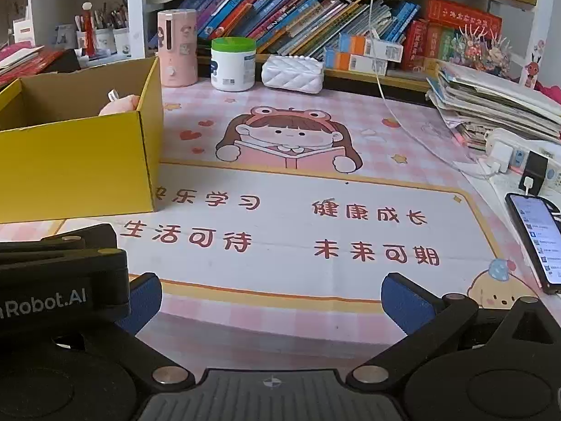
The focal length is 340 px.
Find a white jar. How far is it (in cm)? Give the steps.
Location: (233, 65)
Edge pixels: (210, 64), (255, 65)
Apparent span = √((255 − 210)² + (65 − 64)²) = 45 px
Physical span ≈ 9.0 cm
Distance from the camera = focal length × physical span ÷ apparent span = 340 × 9.0 ÷ 45 = 68.0 cm
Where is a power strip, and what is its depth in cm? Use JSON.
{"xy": [558, 177], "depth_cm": 41.6}
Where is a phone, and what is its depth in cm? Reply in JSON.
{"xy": [545, 243], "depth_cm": 31.5}
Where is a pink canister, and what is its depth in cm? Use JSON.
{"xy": [178, 46], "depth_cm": 63.4}
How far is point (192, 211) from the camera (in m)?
0.368
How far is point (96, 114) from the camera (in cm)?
46.9
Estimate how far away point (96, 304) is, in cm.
7.7
